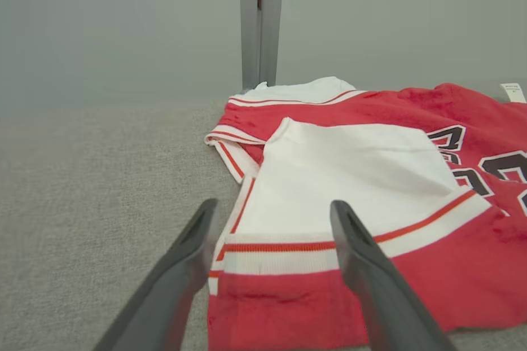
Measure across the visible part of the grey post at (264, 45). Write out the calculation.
Actual size ~ 7.5 cm
Endpoints: (241, 45), (278, 45)
Size in the image = 278 - 241 = 37 px
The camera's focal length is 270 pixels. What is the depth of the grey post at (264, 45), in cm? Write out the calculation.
Depth = focal length * actual size / size in the image = 270 * 7.5 / 37 = 54.7 cm
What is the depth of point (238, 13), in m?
0.503
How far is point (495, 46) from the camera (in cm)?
68.2
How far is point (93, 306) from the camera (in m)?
0.132
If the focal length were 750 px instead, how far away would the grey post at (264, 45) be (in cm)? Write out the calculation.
Depth = focal length * actual size / size in the image = 750 * 7.5 / 37 = 152.0 cm
